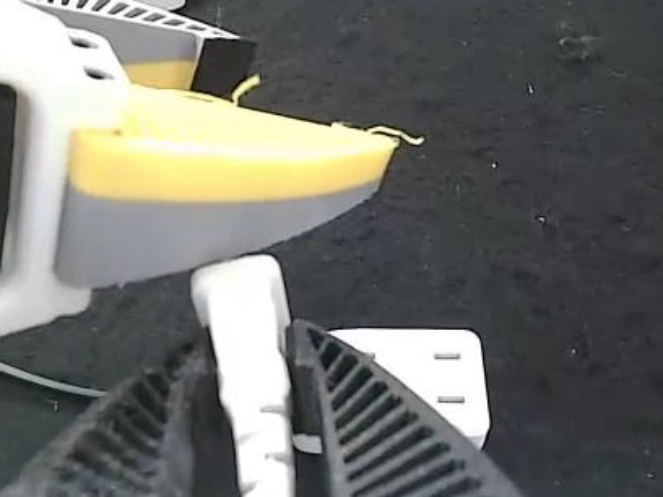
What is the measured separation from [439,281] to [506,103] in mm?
84

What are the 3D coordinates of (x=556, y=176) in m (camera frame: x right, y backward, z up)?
(0.076, -0.251, 0.024)

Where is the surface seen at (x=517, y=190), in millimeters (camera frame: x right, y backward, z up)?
(62, -246, 19)

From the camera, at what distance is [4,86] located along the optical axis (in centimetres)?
8.7

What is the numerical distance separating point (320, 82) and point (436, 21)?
59 mm

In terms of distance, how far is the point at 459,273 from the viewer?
22.7 centimetres

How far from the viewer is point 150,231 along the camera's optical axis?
104mm

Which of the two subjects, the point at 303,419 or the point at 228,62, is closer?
the point at 303,419

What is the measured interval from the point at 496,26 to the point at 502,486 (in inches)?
9.48

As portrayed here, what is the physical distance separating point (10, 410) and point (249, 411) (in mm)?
108

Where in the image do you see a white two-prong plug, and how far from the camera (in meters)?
(241,309), 0.124 meters

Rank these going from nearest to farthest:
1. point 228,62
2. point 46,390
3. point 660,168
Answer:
1. point 228,62
2. point 46,390
3. point 660,168

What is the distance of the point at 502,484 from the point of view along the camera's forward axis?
9.1 cm

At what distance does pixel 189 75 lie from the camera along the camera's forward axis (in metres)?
0.160

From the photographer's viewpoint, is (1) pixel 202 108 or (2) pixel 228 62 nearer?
(1) pixel 202 108

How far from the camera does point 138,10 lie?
0.501 ft

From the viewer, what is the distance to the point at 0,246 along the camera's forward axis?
9.6 centimetres

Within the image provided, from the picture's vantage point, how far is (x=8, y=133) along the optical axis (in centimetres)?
8.9

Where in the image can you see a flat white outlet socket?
(415, 382)
